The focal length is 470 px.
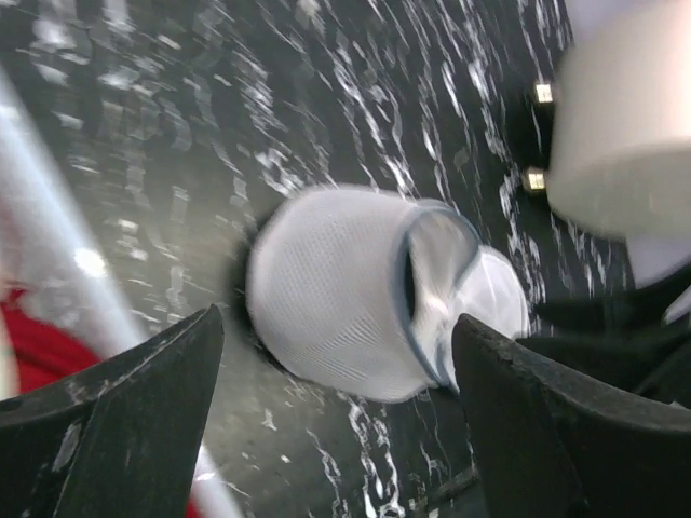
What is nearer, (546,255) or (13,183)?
(13,183)

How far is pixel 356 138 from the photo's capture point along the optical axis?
1.480 ft

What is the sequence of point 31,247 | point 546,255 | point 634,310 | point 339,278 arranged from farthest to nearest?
1. point 546,255
2. point 634,310
3. point 339,278
4. point 31,247

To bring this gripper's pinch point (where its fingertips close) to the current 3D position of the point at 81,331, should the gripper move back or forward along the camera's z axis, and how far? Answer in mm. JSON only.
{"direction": "forward", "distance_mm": 89}

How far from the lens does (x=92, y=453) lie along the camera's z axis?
0.238 feet

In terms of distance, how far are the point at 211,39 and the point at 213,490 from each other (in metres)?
0.339

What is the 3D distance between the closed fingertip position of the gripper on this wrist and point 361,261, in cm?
14.3

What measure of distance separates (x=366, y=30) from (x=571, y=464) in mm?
484

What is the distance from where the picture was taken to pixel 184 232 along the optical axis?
0.353 meters

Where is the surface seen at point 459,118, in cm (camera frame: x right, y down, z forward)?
(12.9, -16.0, 53.1)

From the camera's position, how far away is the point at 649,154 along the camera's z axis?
1.399ft

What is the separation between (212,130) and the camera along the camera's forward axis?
0.376m

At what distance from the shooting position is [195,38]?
0.379m

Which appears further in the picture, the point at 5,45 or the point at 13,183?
the point at 5,45

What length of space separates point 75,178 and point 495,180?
0.431 m

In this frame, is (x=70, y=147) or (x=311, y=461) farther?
(x=311, y=461)

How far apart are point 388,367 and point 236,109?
0.244 m

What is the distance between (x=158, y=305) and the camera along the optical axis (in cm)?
33.6

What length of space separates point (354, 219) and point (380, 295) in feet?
0.191

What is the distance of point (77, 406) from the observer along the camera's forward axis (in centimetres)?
7.3

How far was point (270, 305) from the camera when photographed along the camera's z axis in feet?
1.076

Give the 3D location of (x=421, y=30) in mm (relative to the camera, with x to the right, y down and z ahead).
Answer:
(84, -253, 519)

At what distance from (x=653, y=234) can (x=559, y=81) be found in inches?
8.88

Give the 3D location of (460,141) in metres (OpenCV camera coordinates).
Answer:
(0.129, -0.132, 0.528)

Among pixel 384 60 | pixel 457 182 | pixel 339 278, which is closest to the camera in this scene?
pixel 339 278

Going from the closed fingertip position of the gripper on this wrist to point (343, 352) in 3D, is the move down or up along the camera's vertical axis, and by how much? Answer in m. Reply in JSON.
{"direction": "down", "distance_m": 0.042}

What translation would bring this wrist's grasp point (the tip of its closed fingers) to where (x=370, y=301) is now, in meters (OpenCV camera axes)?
(0.019, 0.006, 0.134)
